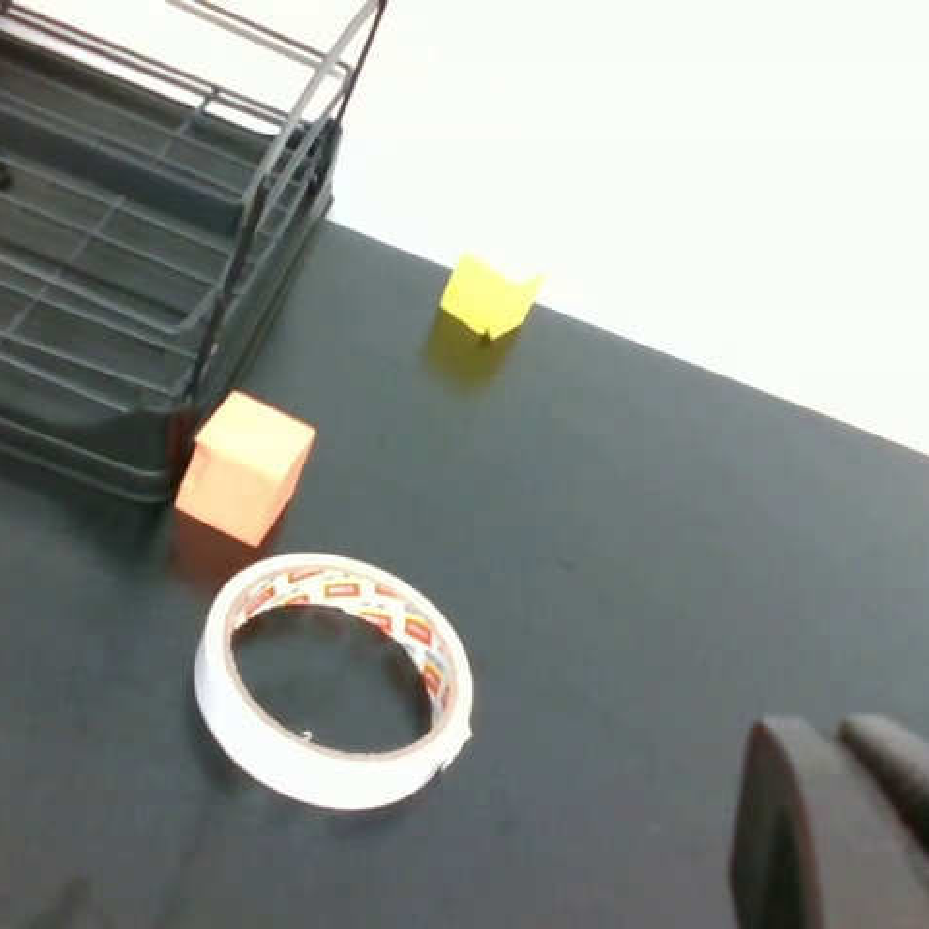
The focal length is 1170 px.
Query: In terms of distance to the camera, which is greater: the rack at (45,223) or the tape roll at (320,775)?
Result: the rack
Query: Would you mind estimating how wide the tape roll at (320,775) is? Roughly is fine.
Result: ~9 centimetres
